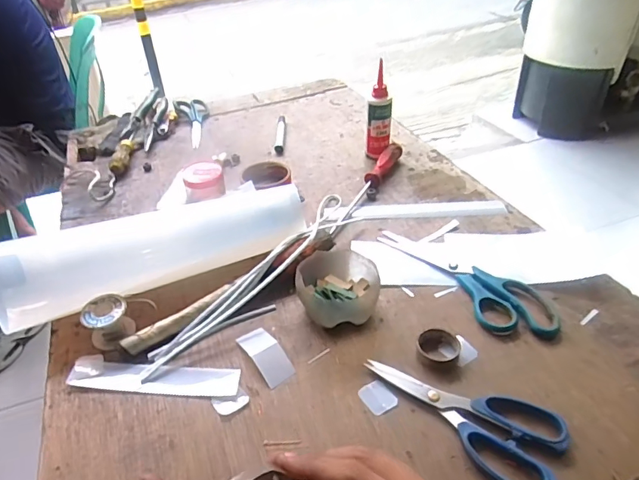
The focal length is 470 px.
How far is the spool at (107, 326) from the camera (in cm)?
53.4
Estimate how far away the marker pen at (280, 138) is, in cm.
91.4
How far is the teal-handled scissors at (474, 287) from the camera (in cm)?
56.6
